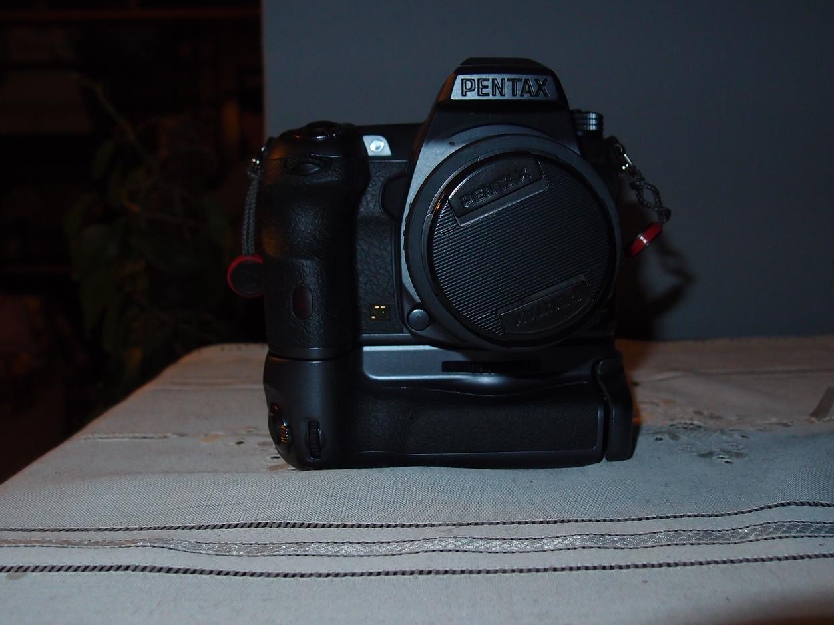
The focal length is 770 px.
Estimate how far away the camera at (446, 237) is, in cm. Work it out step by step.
Edges: (243, 218), (668, 218)
Actual size ≈ 14.4 cm
Apparent size = 668 - 243 = 425 px
Distance = focal length × actual size / apparent size = 770 × 14.4 / 425 = 26.1 cm
